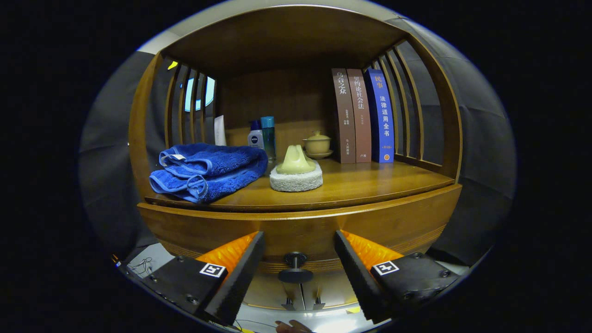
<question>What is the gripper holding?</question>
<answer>The gripper isn't holding anything.</answer>
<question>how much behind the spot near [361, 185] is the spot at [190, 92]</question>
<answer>by 96 mm</answer>
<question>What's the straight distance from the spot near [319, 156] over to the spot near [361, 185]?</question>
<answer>They're about 215 mm apart.</answer>
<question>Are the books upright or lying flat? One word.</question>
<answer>Upright</answer>
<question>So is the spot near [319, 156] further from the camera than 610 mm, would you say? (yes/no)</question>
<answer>No.</answer>
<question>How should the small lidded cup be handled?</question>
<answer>Grip it gently and keep it level so the lid doesn't slide off.</answer>
